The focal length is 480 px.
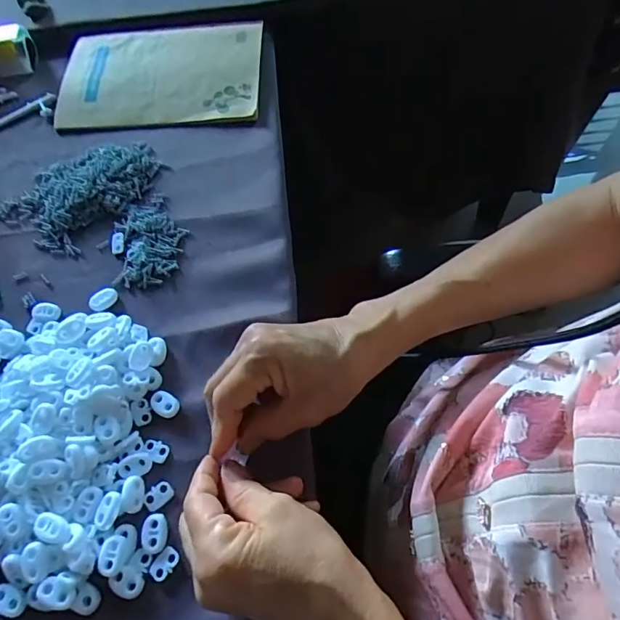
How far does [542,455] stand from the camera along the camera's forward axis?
22.2 centimetres

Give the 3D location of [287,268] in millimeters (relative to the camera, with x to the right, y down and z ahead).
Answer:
(-19, -33, 387)

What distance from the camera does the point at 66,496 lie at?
0.301 m

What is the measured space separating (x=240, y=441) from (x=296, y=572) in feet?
0.310

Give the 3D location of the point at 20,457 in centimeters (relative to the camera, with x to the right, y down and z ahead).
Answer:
(-18.5, 9.5, 30.5)

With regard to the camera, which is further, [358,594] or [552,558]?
[358,594]

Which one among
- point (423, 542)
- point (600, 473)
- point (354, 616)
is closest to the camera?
point (600, 473)

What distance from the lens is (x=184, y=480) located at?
1.025ft

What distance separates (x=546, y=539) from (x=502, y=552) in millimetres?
22

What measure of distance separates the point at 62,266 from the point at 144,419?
166 millimetres

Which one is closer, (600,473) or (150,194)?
(600,473)

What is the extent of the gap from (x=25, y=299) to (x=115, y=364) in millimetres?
115

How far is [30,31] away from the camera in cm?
54.5

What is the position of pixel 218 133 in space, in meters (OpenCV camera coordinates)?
(-0.090, -0.174, 0.469)

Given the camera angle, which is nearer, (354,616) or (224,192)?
(354,616)

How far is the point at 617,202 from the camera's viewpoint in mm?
326

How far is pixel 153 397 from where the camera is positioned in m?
0.338

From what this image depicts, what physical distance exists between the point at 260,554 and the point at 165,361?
0.550 feet

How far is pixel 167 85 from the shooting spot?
0.487m

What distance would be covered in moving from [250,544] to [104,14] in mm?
601

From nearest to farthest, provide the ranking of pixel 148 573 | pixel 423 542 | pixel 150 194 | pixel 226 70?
pixel 423 542 → pixel 148 573 → pixel 150 194 → pixel 226 70

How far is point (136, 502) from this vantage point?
30.3 cm

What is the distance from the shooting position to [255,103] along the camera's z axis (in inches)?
18.59
